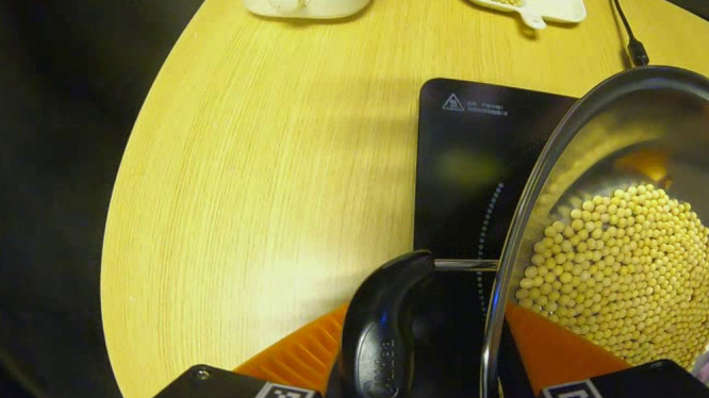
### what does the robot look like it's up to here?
handling a pot of dried beans

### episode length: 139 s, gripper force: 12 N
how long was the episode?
The episode was 139 s long.

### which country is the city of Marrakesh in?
Morocco

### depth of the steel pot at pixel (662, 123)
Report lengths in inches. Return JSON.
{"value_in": 5.0}

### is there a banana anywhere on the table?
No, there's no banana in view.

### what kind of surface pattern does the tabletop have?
It has a fine, streaky wood grain pattern.

